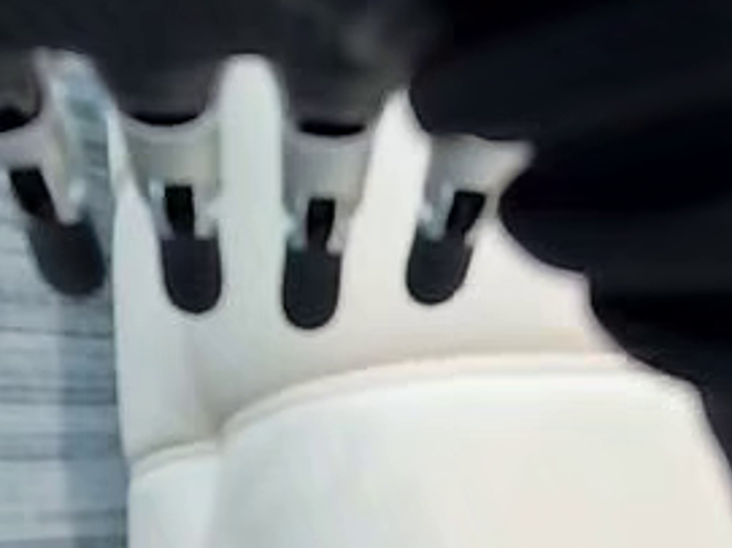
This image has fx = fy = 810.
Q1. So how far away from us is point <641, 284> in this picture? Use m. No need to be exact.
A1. ~0.07 m

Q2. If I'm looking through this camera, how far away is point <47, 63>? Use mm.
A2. ~91 mm

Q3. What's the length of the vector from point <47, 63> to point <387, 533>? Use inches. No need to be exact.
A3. ~8 in

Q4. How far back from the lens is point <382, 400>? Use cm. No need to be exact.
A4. ~28 cm

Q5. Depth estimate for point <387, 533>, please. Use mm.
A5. ~267 mm

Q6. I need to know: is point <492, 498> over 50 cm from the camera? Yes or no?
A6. no

